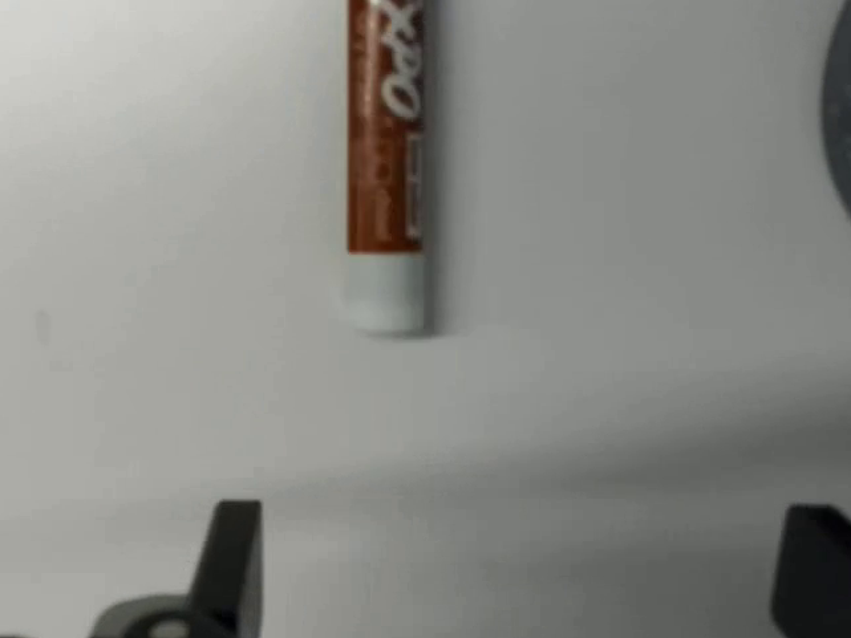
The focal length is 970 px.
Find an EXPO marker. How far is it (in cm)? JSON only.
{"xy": [386, 138], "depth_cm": 20.7}
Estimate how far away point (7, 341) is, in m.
0.241
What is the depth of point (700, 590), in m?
0.235
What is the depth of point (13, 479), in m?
0.250
